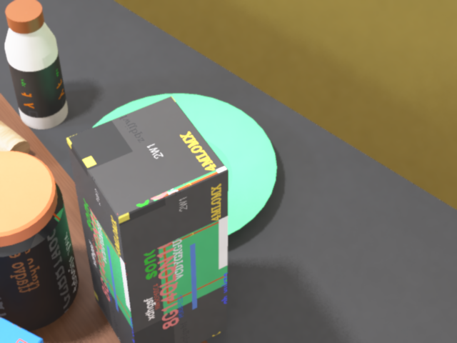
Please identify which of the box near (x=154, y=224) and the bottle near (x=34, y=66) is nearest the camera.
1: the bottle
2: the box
2: the box
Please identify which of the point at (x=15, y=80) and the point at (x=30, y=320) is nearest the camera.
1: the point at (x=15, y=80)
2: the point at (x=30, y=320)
2: the point at (x=30, y=320)
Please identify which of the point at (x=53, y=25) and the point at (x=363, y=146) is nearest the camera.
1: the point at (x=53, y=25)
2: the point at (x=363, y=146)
1: the point at (x=53, y=25)
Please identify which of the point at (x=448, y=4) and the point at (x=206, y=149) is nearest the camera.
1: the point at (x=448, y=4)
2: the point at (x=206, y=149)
2: the point at (x=206, y=149)
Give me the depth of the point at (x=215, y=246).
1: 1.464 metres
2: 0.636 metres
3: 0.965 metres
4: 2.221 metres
2: 0.636 metres
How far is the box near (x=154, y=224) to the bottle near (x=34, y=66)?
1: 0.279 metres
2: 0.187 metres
1: 0.279 metres
